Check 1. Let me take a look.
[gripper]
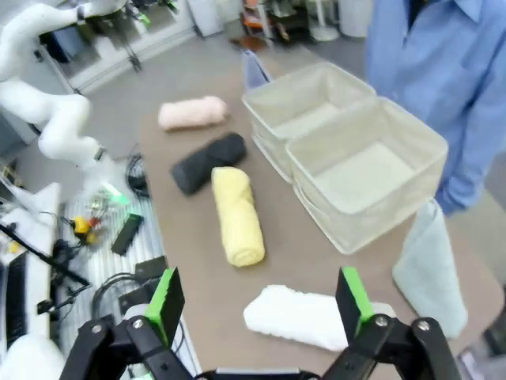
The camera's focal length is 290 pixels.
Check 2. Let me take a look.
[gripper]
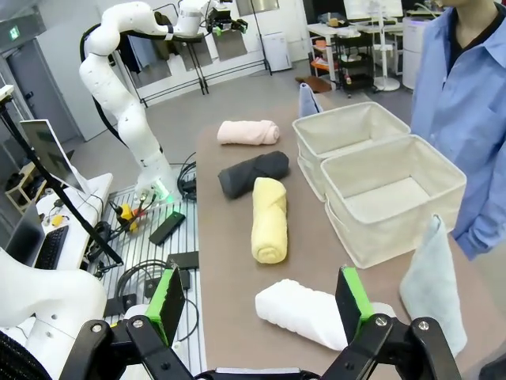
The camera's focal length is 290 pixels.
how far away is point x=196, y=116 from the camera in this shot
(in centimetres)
around 345.5cm
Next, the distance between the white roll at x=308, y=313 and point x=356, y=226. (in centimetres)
around 17.9cm
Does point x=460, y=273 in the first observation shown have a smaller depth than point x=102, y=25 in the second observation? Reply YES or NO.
YES
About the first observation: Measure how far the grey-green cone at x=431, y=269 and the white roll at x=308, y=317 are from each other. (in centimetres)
around 20.8cm
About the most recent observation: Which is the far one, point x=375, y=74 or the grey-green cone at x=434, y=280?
point x=375, y=74
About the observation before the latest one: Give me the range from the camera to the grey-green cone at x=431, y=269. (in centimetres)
around 37.1cm
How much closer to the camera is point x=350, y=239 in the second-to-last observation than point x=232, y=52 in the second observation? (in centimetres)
345.6cm
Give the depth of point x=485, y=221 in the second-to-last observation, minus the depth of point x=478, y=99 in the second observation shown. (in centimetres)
84.0cm
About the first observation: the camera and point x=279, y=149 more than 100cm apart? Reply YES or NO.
NO
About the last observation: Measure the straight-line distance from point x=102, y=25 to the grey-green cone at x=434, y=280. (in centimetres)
around 108.7cm
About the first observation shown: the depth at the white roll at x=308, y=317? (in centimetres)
around 42.4cm
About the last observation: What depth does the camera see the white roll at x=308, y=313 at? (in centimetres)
around 45.6cm
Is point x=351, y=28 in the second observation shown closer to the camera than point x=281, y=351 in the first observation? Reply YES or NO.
NO
